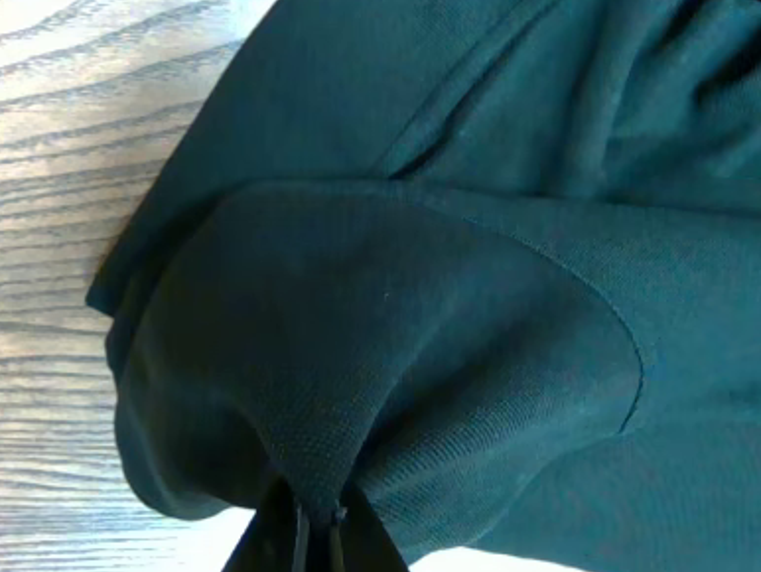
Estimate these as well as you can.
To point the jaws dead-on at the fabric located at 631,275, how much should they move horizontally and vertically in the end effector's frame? right: 4.1 in, down: 0.8 in
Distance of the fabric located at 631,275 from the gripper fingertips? 6.4 in
